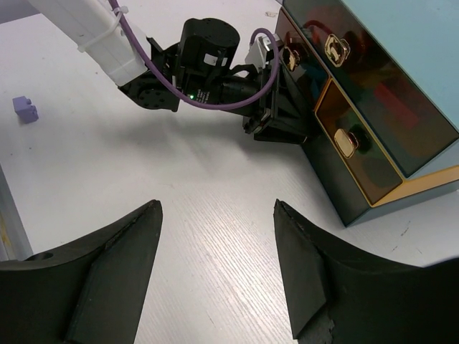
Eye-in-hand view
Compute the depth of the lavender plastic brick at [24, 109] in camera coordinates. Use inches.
18.2

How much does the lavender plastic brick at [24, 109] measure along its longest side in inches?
1.8

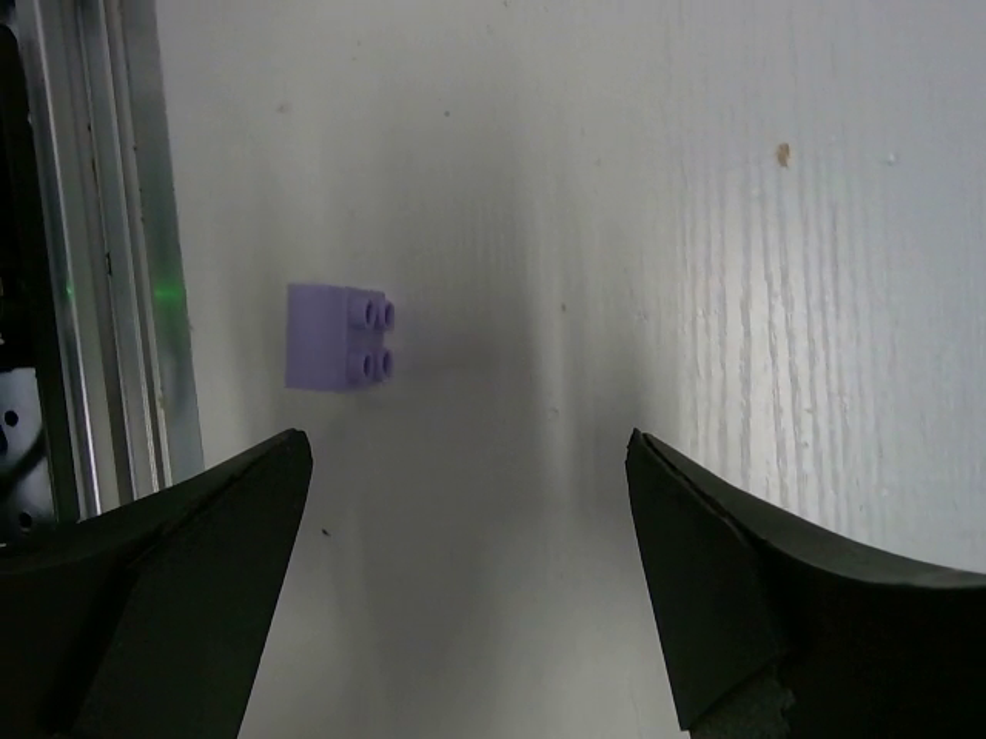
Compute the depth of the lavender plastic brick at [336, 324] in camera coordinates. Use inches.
7.1

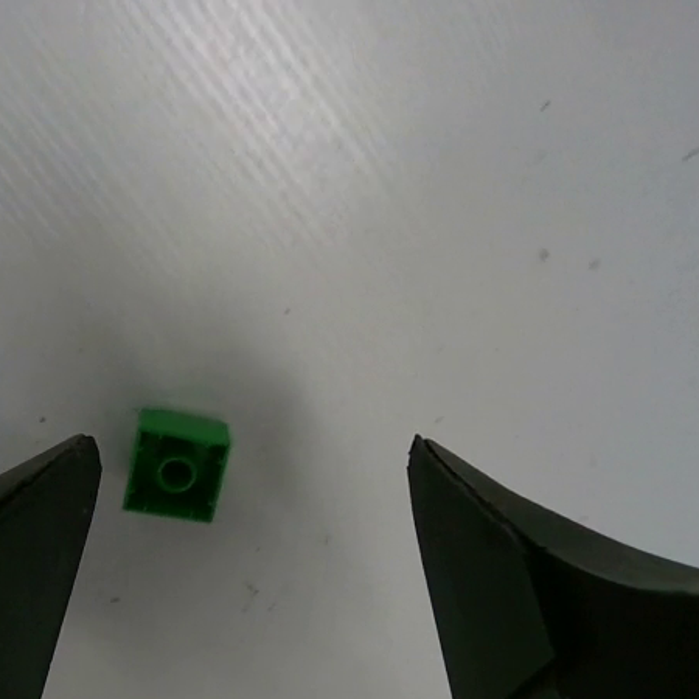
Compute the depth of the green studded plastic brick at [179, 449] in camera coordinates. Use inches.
8.2

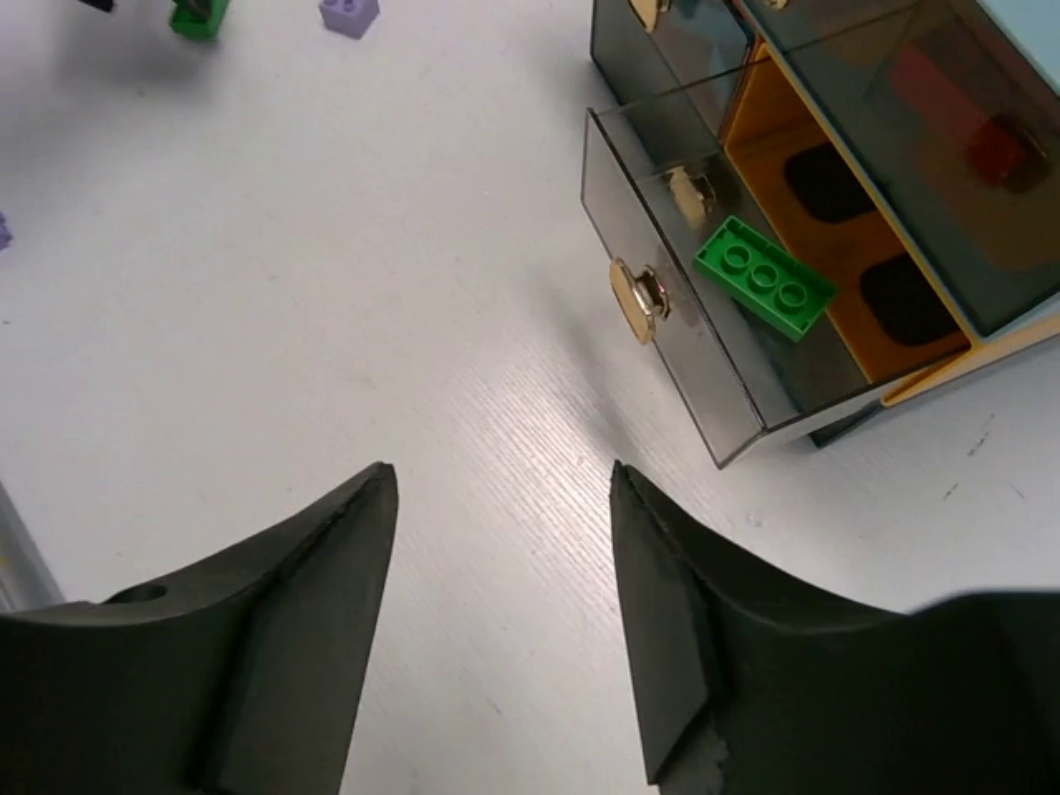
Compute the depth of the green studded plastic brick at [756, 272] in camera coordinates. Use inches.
12.5

